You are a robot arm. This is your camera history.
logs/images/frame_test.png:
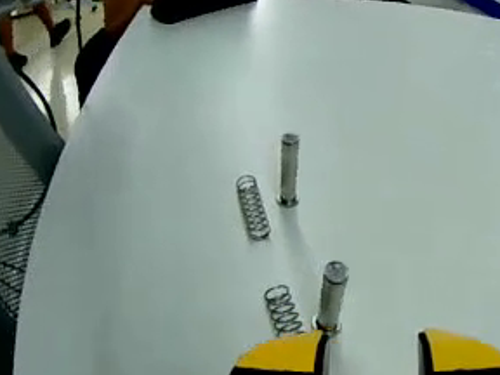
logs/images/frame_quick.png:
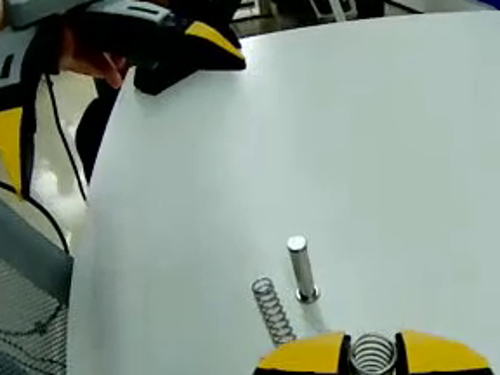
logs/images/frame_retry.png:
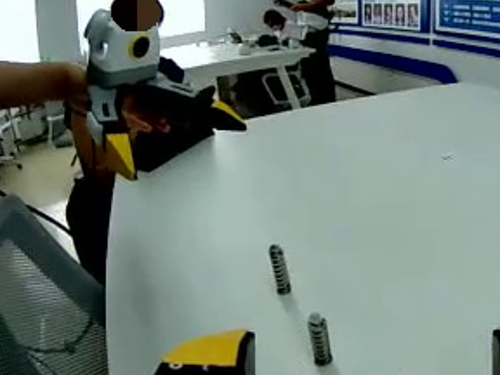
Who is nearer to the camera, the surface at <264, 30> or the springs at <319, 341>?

the springs at <319, 341>

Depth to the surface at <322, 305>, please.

~35.5 cm

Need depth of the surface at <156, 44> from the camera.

~37.4 cm

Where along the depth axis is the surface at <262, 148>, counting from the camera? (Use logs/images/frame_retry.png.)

~77.0 cm

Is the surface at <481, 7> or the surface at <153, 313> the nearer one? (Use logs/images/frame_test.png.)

the surface at <153, 313>

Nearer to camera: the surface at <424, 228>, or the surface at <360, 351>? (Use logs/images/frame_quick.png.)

the surface at <360, 351>

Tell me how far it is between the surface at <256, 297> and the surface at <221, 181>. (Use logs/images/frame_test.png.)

~10.6 cm

